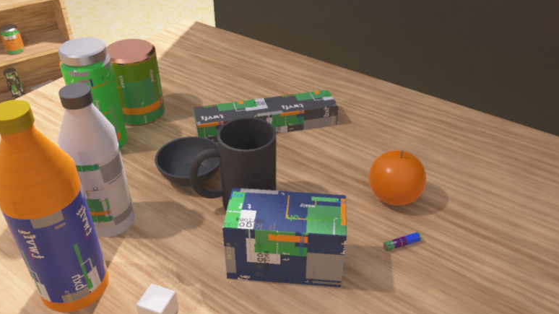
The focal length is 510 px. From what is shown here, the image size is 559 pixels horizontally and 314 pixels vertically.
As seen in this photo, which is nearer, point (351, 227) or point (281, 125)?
point (351, 227)

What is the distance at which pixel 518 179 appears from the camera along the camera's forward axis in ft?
2.20

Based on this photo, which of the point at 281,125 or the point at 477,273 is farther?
the point at 281,125

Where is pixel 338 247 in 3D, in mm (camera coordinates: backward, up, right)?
(-495, -88, 57)

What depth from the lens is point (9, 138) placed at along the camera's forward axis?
40.1 cm

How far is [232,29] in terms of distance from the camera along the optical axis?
115.4cm

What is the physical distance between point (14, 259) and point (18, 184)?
7.52 inches

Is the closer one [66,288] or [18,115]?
[18,115]

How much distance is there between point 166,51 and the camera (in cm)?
95.8

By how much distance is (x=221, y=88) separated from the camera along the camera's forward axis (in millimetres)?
852

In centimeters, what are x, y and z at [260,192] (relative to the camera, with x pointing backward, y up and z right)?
(-53.2, -3.7, -2.0)

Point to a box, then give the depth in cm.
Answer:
(285, 237), 49.2 cm

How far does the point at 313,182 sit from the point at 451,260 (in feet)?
0.64

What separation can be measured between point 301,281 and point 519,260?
243 mm

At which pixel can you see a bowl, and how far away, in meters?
(182, 157), 0.686 meters

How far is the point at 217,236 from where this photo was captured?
58.8 cm

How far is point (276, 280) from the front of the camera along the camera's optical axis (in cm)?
53.4

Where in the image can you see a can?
(137, 80)

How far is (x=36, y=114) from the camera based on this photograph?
0.79 m

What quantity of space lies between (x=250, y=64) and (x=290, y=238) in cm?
49.5
